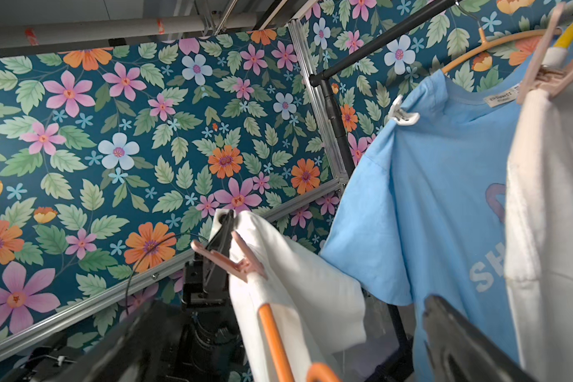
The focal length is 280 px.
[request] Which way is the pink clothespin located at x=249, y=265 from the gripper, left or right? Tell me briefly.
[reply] Left for the pink clothespin located at x=249, y=265.
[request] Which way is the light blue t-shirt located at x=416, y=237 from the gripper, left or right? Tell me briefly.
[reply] Right for the light blue t-shirt.
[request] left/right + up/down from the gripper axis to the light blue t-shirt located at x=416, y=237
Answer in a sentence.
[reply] Go 0.152 m right and 0.145 m down.
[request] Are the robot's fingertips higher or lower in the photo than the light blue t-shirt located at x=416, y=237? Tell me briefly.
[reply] In the photo, the robot's fingertips appear lower than the light blue t-shirt located at x=416, y=237.
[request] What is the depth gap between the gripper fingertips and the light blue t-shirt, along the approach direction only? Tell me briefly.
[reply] Approx. 0.195 m.
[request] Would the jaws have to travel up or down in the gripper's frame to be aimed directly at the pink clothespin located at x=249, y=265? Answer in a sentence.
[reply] Move down.
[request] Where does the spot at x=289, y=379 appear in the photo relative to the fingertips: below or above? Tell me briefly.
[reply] The spot at x=289, y=379 appears below the fingertips in the photo.
